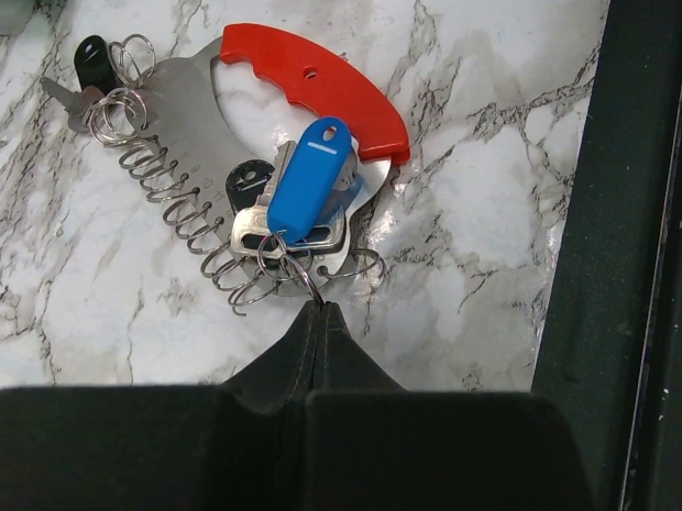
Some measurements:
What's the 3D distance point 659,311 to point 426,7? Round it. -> 16 cm
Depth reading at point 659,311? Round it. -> 15 cm
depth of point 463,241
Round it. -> 17 cm
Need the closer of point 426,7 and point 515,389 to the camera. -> point 515,389
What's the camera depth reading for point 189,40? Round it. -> 22 cm
